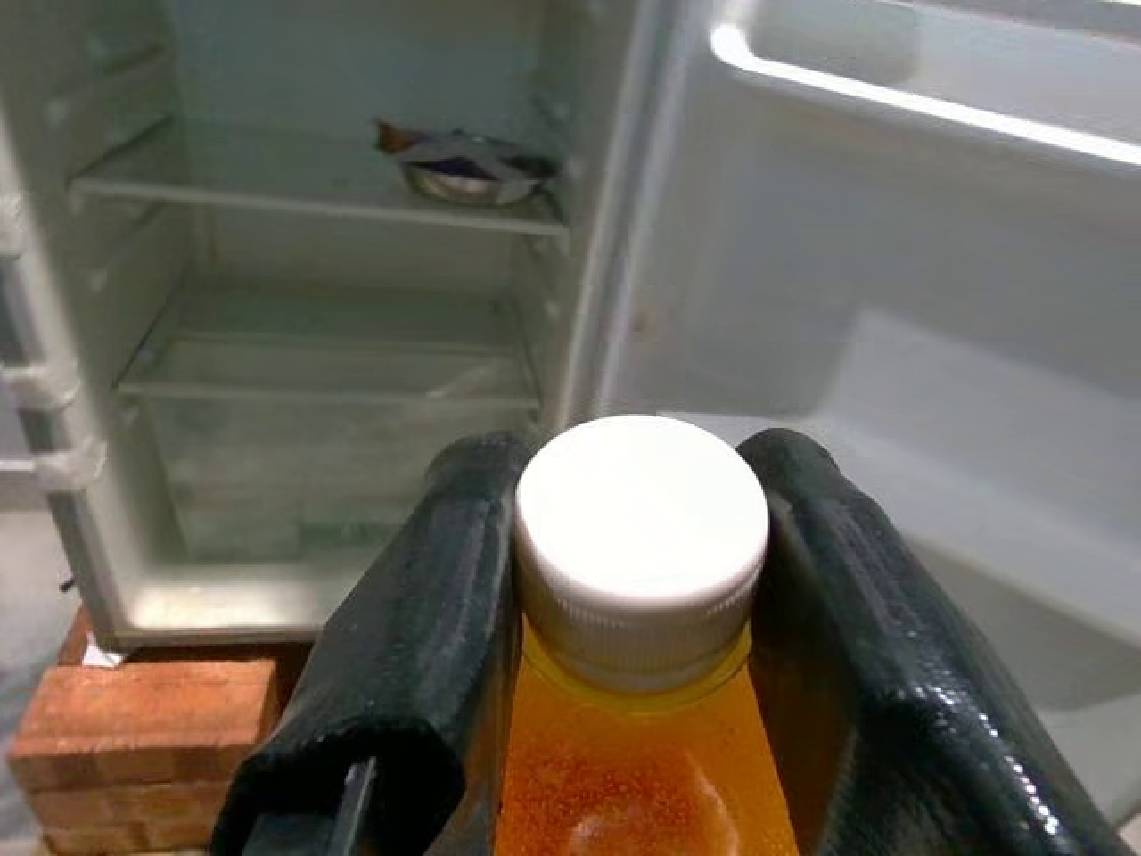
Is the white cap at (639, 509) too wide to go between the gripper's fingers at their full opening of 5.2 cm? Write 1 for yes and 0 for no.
0
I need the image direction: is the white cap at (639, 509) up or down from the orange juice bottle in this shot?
up
